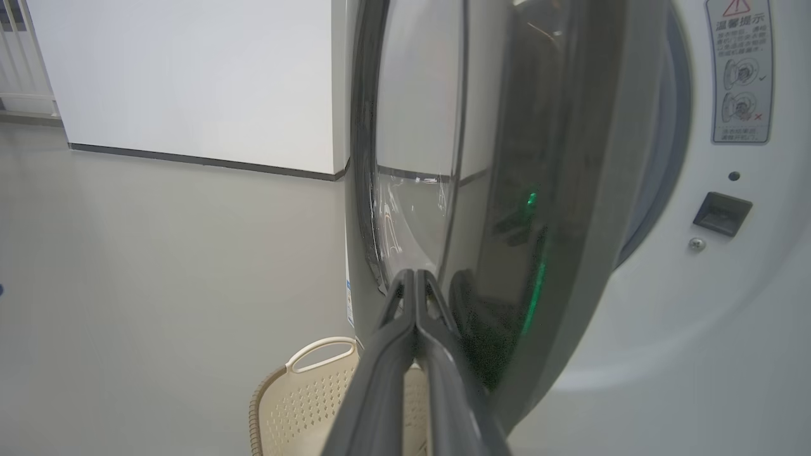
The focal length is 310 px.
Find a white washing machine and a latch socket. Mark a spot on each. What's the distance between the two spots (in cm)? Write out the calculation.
White washing machine: pixel (697, 316), depth ~ 16.5 cm
Latch socket: pixel (721, 214), depth ~ 15.2 cm
Difference in the image plane ~ 5.6 cm
Depth difference = 16.5 - 15.2 = 1.3 cm
Distance = sqrt(difference in the image plane**2 + depth difference**2) = sqrt(5.6**2 + 1.3**2) = 5.7 cm
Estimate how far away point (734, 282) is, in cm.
15.0
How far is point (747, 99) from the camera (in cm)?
13.5
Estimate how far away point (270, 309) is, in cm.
68.3
